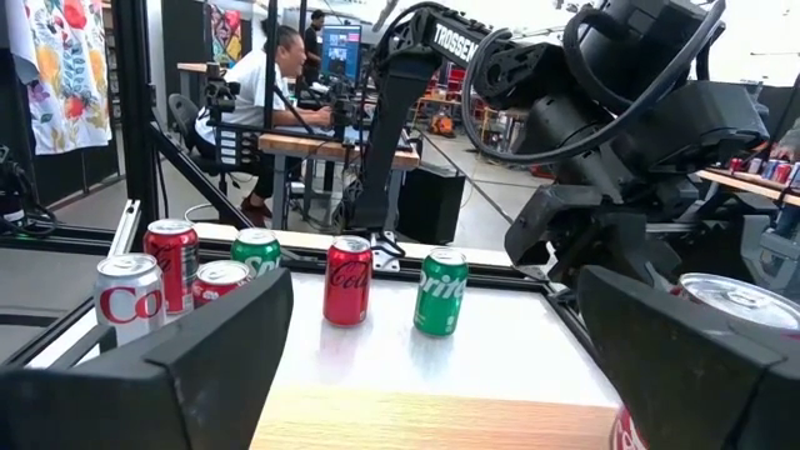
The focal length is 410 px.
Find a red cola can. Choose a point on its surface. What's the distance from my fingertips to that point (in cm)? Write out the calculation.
Where the fingertips would meet: pixel (438, 292), depth ~ 10.9 cm
Red cola can: pixel (223, 275), depth ~ 45.4 cm
Ahead = object depth - fingertip depth = 45.4 - 10.9 = 34.5 cm
Right of the fingertips ~ -20.7 cm
Down from the fingertips ~ 4.0 cm
Straight-line distance = sqrt(ahead**2 + right**2 + down**2) = sqrt(34.5**2 + (-20.7)**2 + 4.0**2) = 40.4 cm
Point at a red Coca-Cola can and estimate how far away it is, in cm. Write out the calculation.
Location: (348, 273)
Edge pixels: (344, 325), (352, 236)
Size in the image = sqrt((352 - 344)**2 + (325 - 236)**2) = 89 px
Real size ~ 13.1 cm
Distance from the camera = focal length * real size / size in the image = 410 * 13.1 / 89 = 60.3 cm
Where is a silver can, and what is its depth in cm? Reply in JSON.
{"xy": [129, 286], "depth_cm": 42.5}
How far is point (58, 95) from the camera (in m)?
2.907
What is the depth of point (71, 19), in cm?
297.0
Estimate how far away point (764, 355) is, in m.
0.061
